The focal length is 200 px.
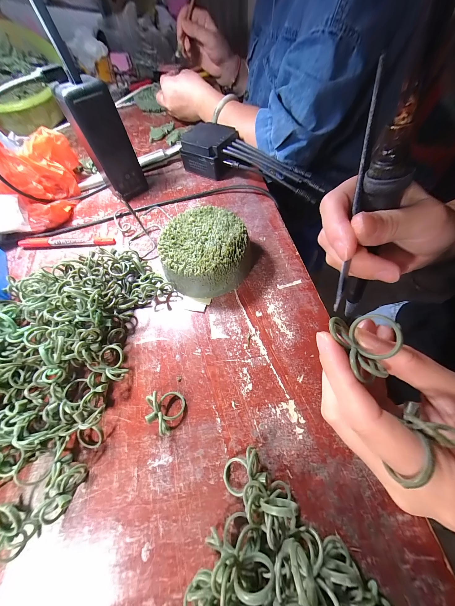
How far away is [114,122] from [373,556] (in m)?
0.489

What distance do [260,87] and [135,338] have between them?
546mm

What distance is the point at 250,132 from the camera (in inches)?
13.26

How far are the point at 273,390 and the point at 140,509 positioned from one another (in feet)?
0.435

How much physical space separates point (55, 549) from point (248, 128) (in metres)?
0.531

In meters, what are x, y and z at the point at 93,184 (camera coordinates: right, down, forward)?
(-0.239, -0.211, 0.356)

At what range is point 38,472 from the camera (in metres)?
0.164

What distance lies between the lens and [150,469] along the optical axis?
0.159m

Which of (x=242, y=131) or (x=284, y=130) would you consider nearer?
(x=284, y=130)

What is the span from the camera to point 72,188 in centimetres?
33.6

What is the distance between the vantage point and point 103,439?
171 millimetres

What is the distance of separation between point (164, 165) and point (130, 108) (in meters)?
0.328

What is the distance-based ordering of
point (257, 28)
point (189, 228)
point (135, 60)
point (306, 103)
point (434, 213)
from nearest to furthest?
1. point (434, 213)
2. point (189, 228)
3. point (306, 103)
4. point (257, 28)
5. point (135, 60)

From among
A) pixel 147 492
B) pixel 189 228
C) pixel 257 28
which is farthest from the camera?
pixel 257 28

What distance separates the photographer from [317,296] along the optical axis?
0.222 m

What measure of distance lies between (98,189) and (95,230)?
108 mm

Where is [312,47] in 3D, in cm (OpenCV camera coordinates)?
(10.9, -32.7, 25.5)

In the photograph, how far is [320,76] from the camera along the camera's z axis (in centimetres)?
26.1

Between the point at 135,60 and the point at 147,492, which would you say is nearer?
the point at 147,492

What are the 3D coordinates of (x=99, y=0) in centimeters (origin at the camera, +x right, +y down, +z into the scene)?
(-41.5, -98.4, 65.0)

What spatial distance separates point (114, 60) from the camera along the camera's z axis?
64.1 centimetres

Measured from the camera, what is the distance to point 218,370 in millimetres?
192
